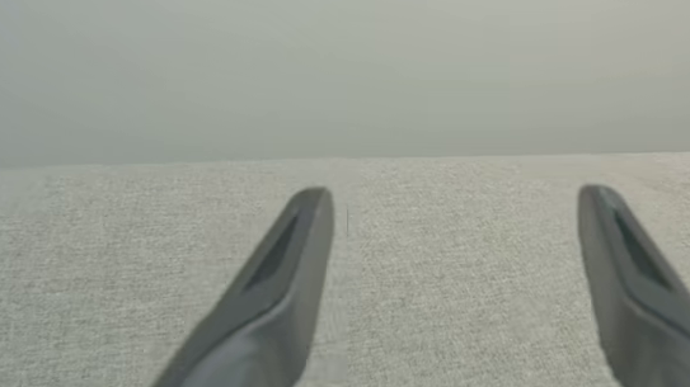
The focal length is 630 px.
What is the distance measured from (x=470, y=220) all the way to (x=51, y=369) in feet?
0.675

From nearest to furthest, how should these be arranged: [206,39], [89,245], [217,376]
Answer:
[217,376] < [89,245] < [206,39]

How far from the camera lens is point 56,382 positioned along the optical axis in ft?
0.756

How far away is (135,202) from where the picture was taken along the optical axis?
334mm

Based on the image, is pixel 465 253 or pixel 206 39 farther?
pixel 206 39

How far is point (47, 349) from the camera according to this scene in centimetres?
24.2

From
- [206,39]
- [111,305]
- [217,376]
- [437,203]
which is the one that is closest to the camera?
[217,376]

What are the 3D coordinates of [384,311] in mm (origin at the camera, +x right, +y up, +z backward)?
(17, -51, -271)

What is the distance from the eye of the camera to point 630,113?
27.14 inches

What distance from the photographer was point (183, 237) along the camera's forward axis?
1.002 ft

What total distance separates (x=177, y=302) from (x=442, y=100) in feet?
1.414

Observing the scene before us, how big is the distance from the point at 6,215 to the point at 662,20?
0.620m

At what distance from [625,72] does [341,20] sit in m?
0.328

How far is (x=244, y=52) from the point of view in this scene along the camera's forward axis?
1.887 ft

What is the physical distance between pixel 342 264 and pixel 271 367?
0.216 meters

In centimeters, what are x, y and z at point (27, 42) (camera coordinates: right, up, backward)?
(-26.2, 12.7, -54.4)

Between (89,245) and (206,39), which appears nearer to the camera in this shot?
(89,245)

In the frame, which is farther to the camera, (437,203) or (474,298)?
(437,203)

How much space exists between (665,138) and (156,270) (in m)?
0.656

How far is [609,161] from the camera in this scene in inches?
17.36

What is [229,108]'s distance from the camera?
605 mm

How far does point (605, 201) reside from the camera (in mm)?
97

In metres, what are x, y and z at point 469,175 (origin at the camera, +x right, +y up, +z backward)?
(0.081, 0.012, -0.395)
